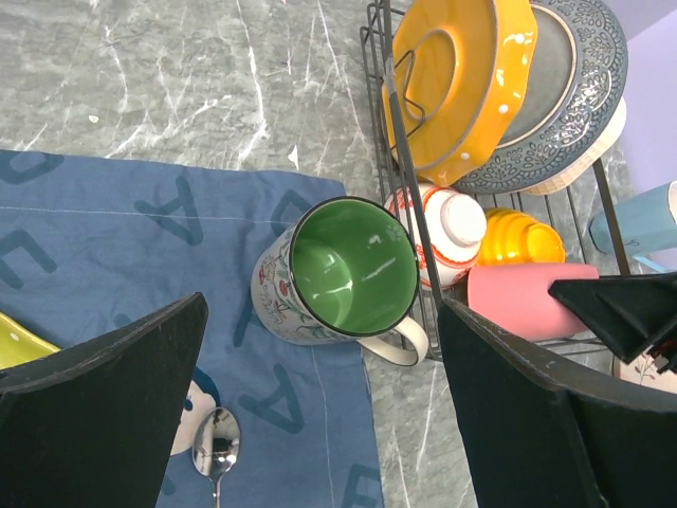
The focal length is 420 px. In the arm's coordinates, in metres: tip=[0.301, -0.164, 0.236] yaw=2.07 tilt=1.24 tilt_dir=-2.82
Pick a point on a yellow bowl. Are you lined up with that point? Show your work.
Yellow bowl: at (463, 53)
Spot straight below the gripper: (209, 351)
Error right in the picture ≈ 0.152 m
Error up in the picture ≈ 0.236 m
Picture right, in the arm's axes = (cos(yaw), sin(yaw)) = (cos(2.07), sin(2.07)) = (-0.479, 0.878)
Picture up, in the arm's axes = (-sin(yaw), cos(yaw)) = (-0.878, -0.479)
Move = error right × picture right + error up × picture up = 0.152 × (-0.479, 0.878) + 0.236 × (-0.878, -0.479) = (-0.280, 0.020) m
New position = tip + move = (0.301, -0.164) + (-0.280, 0.020) = (0.021, -0.144) m
Distance to move = √((-0.280)² + 0.020²) = 0.281 m
Lined up (within 0.02 m)? 0.281 ≥ 0.02, so no
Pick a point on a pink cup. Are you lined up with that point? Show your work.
Pink cup: at (509, 293)
Spot straight below the gripper: (209, 351)
Error right in the picture ≈ 0.237 m
Error up in the picture ≈ 0.055 m
Picture right, in the arm's axes = (cos(yaw), sin(yaw)) = (cos(2.07), sin(2.07)) = (-0.479, 0.878)
Picture up, in the arm's axes = (-sin(yaw), cos(yaw)) = (-0.878, -0.479)
Move = error right × picture right + error up × picture up = 0.237 × (-0.479, 0.878) + 0.055 × (-0.878, -0.479) = (-0.162, 0.182) m
New position = tip + move = (0.301, -0.164) + (-0.162, 0.182) = (0.139, 0.018) m
Distance to move = √((-0.162)² + 0.182²) = 0.244 m
Lined up (within 0.02 m)? 0.244 ≥ 0.02, so no
